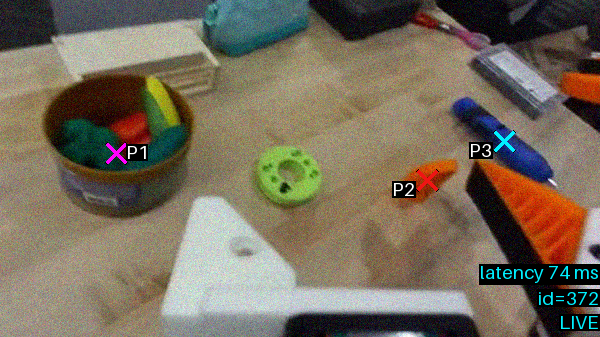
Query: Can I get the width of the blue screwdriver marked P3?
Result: Around 0.047 metres.
